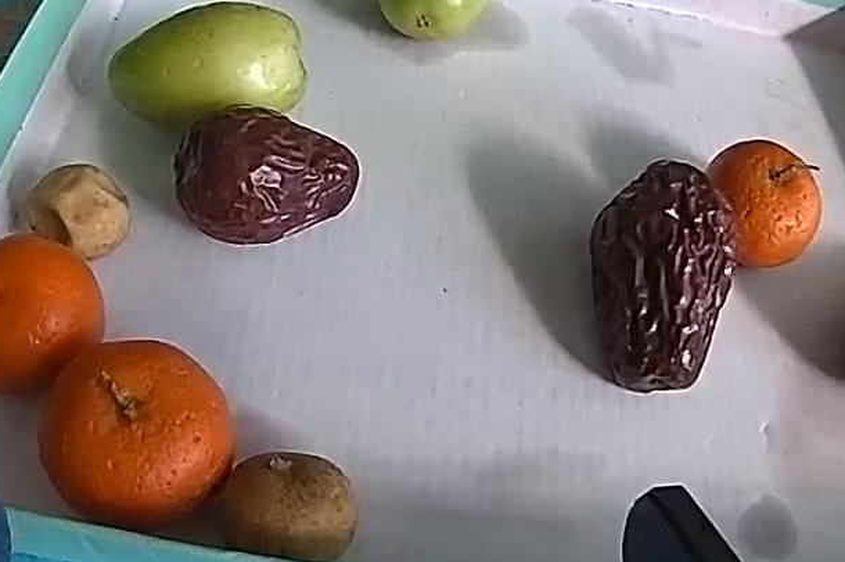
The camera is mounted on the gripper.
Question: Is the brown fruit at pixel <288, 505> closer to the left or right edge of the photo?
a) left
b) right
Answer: a

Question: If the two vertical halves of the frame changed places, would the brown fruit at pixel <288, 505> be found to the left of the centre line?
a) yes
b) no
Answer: b

